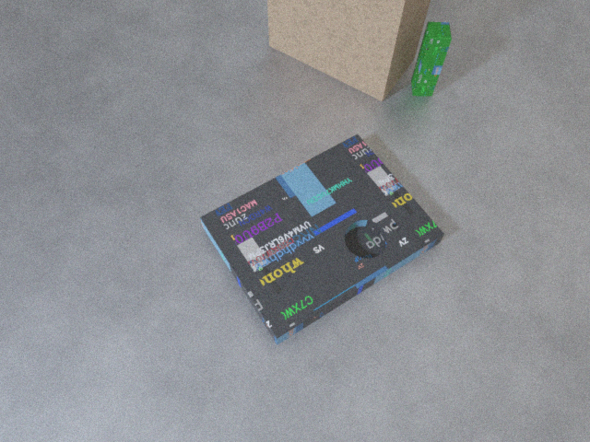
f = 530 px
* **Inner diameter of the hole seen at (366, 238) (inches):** 1.4
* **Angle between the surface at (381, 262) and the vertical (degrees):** 90
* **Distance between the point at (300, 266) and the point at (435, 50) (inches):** 9.3
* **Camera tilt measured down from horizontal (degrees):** 62
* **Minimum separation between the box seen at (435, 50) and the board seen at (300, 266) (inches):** 3.4
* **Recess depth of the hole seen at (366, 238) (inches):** 0.4
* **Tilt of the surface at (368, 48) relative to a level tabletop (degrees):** 90
